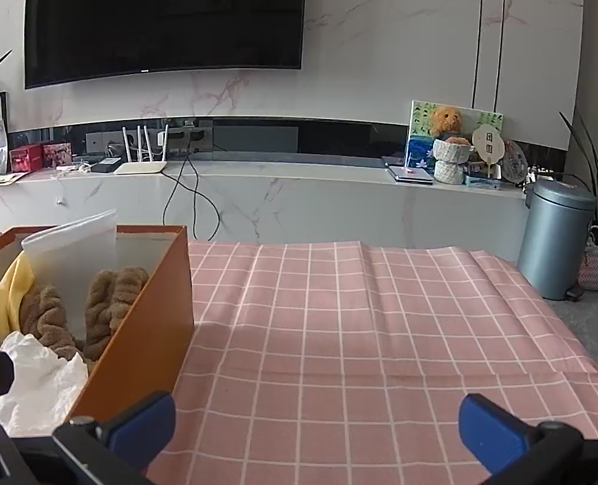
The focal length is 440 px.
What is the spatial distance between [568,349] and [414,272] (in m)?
0.250

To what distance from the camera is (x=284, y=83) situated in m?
1.707

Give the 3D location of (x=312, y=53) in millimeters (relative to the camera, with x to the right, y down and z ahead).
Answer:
(47, -760, 1657)

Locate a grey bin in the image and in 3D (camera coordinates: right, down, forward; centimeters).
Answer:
(558, 240), at (91.4, -2.9, 136.9)

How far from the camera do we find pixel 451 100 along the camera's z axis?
1688mm

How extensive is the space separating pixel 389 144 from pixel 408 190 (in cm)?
30.7

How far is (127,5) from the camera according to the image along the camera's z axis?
1501 mm

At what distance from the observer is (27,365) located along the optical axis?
0.268 metres

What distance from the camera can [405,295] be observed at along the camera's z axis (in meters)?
0.555

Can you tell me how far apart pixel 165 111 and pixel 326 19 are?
2.501 ft

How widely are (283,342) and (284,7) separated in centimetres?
144.3

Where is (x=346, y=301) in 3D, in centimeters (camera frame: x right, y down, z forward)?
(5.8, 7.2, 53.7)

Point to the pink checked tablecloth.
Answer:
[373,343]

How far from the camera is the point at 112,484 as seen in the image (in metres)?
0.063

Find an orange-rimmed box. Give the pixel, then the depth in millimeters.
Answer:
[161, 319], 344 millimeters

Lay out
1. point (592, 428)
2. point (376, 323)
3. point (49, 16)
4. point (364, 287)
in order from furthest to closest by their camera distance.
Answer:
point (49, 16)
point (364, 287)
point (376, 323)
point (592, 428)

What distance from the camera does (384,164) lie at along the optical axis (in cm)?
181.3

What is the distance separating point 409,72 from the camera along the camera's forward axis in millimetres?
1660

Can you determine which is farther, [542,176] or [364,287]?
[542,176]

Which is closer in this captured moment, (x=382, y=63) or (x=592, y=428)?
(x=592, y=428)
